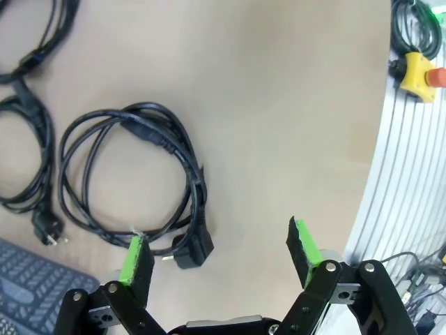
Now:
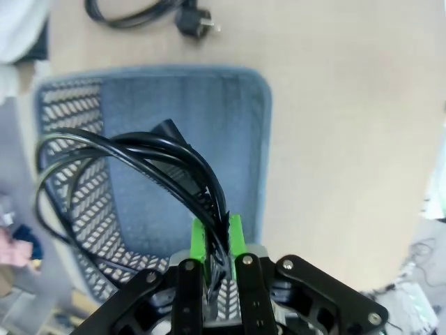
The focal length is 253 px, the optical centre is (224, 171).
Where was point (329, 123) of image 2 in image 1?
[172, 321]
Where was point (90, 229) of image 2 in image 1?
out of view
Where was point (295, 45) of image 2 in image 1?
hidden
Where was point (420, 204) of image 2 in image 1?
out of view
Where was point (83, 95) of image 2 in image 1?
out of view
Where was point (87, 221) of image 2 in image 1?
out of view
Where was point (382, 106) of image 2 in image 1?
[231, 314]
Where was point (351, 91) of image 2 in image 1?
[196, 302]
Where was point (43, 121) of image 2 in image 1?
out of view
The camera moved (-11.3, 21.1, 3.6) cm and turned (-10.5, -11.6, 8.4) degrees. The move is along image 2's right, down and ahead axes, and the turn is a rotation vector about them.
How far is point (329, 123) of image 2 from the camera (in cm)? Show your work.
Match in image 1: (172, 321)
Lens distortion: too large to triangulate
Estimated depth ≈ 30.0 cm
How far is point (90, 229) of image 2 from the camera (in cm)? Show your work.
Match in image 1: out of view, so can't triangulate
Estimated depth ≈ 30.4 cm
